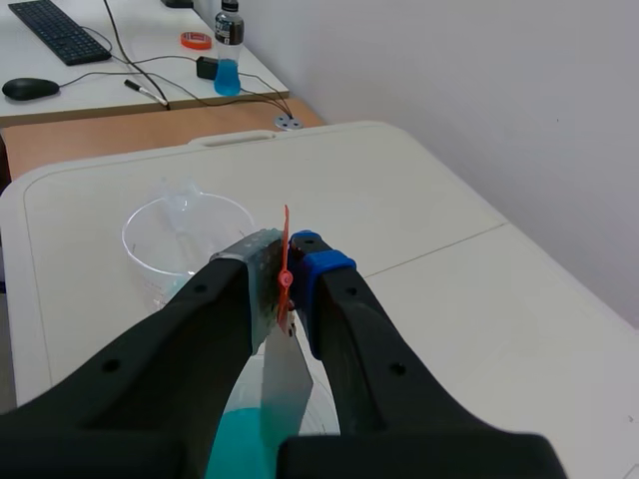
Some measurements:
If you measured straight from point x=213, y=82 to point x=179, y=30 with a ruler, what would you get? Answer in m. Roughly is fine. Reply in plain English. Answer: Best guess: 0.36 metres.
Looking at this photo, what's the depth of point x=179, y=30? Answer in m. Roughly is fine. Reply in plain English. Answer: Approximately 1.26 metres.
Tell me the distance from the viewpoint to point x=356, y=193. Answer in m. Roughly is fine. Reply in plain English. Answer: It's roughly 0.51 metres from the lens.
What's the camera depth reading for point x=261, y=111? Answer in m. Roughly is fine. Reply in plain English. Answer: It's 1.02 metres away.
How long would a straight line from point x=356, y=193 to point x=611, y=107 be? Answer in m. Roughly is fine. Reply in plain English. Answer: Straight line: 0.36 metres.
